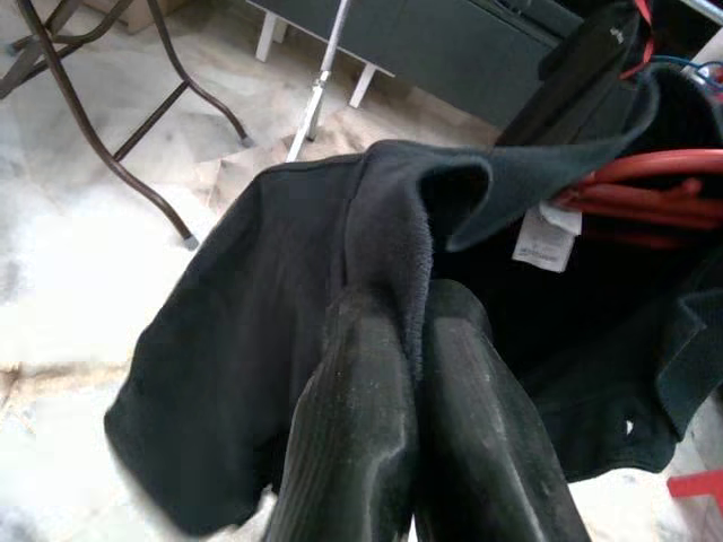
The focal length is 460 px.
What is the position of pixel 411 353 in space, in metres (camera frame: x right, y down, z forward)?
(0.007, 0.011, 0.065)

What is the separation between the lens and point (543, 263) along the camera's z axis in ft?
0.56

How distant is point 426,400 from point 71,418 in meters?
0.77

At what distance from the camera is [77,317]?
757 millimetres

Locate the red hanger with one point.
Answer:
(656, 169)

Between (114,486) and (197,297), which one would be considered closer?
(197,297)

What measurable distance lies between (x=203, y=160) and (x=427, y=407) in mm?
1178

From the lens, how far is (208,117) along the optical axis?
1.25 metres

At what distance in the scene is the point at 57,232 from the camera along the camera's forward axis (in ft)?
2.73

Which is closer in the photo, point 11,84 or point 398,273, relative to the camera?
point 398,273

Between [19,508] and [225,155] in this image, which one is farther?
[225,155]

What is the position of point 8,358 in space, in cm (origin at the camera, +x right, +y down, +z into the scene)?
(-53.3, 12.4, 67.8)

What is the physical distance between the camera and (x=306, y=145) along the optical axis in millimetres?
1368

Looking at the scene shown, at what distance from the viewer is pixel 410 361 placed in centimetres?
6.5

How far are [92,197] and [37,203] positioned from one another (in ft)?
0.30

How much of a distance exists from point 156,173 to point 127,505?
691mm

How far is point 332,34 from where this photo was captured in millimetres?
1013

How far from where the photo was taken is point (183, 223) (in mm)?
908
